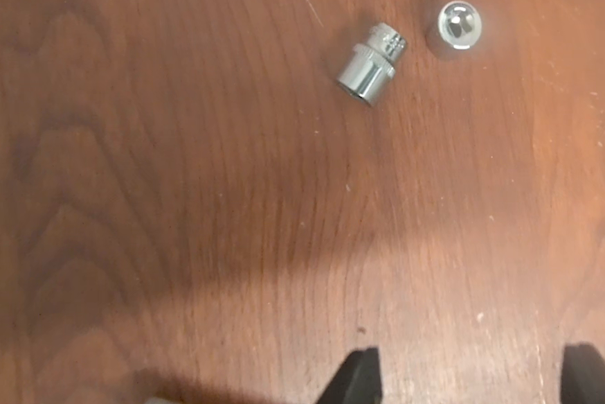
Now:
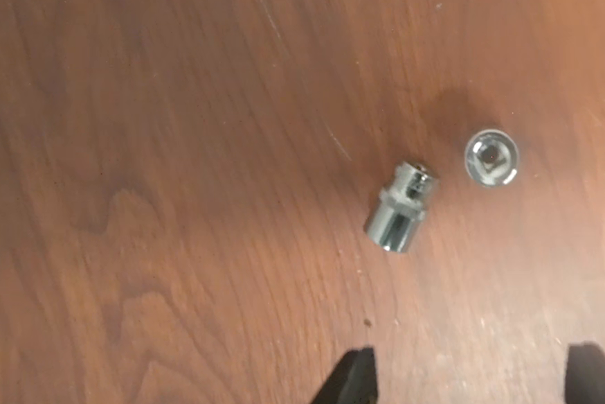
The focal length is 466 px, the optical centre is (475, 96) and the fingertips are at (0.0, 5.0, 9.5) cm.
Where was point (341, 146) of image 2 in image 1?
[315, 12]
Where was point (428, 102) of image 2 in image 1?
out of view
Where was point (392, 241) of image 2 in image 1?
[364, 87]
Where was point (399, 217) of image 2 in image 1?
[373, 66]
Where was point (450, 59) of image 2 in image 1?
out of view
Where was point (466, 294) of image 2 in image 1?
[417, 167]
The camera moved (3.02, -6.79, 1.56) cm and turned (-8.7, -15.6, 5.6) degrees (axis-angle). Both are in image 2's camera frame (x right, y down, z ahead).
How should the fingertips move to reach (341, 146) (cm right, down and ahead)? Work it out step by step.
Match in image 1: (315, 12)
Lens distortion: small
Corrected for the turn = (315, 12) rotated by (8.7, 15.6, -5.6) degrees = (434, -47)
Disparity in y = -47 − 146 = -193 px
Pixels from centre = -47 − 96 = -143 px
Depth = (focal length × move down − pixels from centre × move ahead) ÷ disparity = (466 × (-6.79) − (-143) × 1.56) ÷ (-193) = (-3164.14 − (-223.08)) ÷ (-193) = -2941.06 ÷ (-193) = 15.2 cm
Right of the camera = (x − centre x) × depth ÷ focal length = (341 − 475) × 15.2 ÷ 466 = -4.4 cm
Down from the camera = (y − centre y) × depth ÷ focal length = (146 − 96) × 15.2 ÷ 466 = 1.6 cm
From the fingertips = (right, down, depth) − fingertips = (-4.4, 1.6, 15.2) − (0.0, 5.0, 9.5) = (-4.4, -3.4, 5.7) cm
If I closed now, would that point be between the fingertips? no
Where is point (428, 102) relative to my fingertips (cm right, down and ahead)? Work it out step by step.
Match in image 1: out of view, so can't triangulate
Depth ≈ 16.0 cm
Right of the camera = (x − centre x) × depth ÷ focal length = (428 − 475) × 16.0 ÷ 466 = -1.6 cm
Down from the camera = (y − centre y) × depth ÷ focal length = (102 − 96) × 16.0 ÷ 466 = 0.2 cm
From the fingertips = (right, down, depth) − fingertips = (-1.6, 0.2, 16.0) − (0.0, 5.0, 9.5) = (-1.6, -4.8, 6.5) cm
If I closed now, would that point be between the fingertips? no
